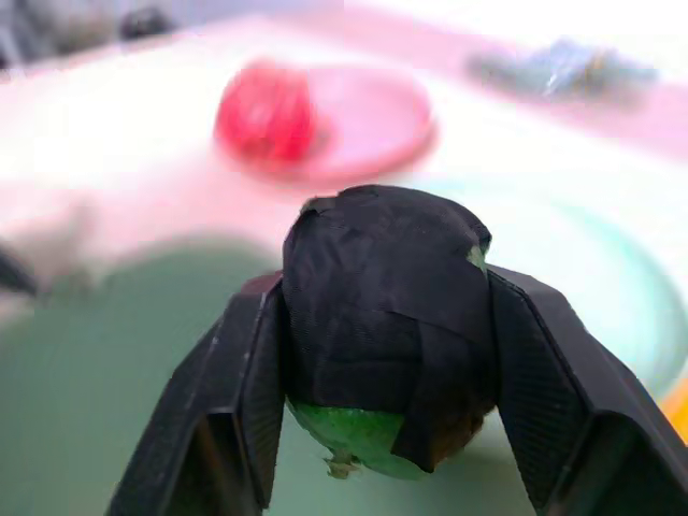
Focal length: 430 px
Point (274,331) lies at roughly 78 mm from the camera.
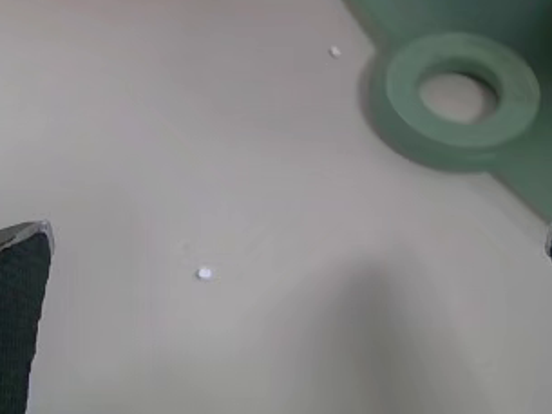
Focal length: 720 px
Point (462,84) lies at roughly 163 mm from the camera.
